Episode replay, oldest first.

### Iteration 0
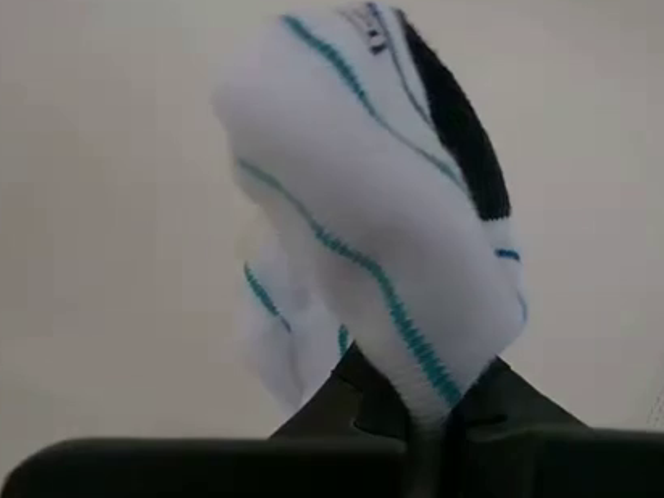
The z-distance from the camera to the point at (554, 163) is 263 mm.
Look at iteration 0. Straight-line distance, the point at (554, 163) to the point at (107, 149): 219 mm.
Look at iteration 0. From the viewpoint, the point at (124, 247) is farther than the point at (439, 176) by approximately 155 mm.

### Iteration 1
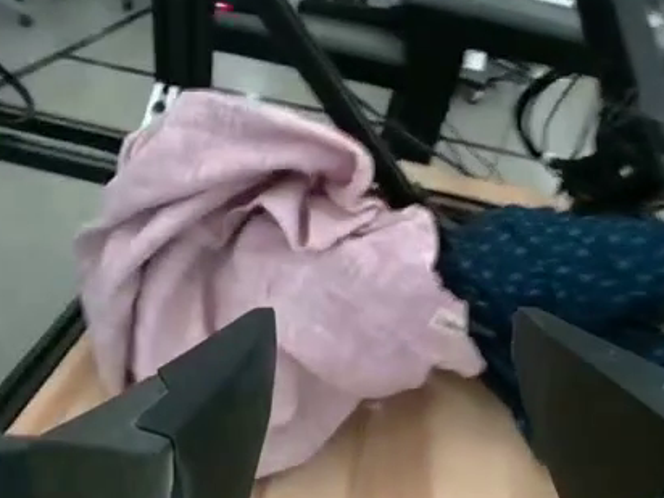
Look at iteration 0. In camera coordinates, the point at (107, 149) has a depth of 239 mm.
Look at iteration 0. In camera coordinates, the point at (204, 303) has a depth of 239 mm.
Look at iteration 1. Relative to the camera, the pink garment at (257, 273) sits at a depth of 246 mm.
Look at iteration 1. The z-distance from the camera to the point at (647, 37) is 398 mm.
